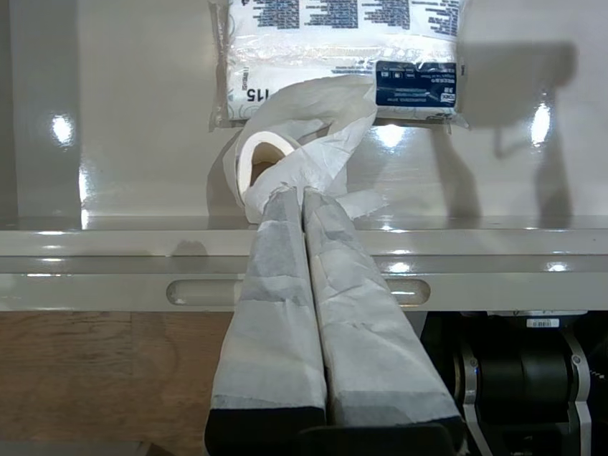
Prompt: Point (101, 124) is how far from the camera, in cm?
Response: Close to 39.9cm.

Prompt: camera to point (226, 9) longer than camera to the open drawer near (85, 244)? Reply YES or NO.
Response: YES.

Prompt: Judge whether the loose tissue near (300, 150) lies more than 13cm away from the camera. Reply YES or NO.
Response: YES.

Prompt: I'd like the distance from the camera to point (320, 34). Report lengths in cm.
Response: It's 37.7cm away.

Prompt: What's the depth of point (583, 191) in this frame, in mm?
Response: 450mm, roughly.

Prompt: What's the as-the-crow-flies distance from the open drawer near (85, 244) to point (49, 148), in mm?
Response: Best guess: 182mm.

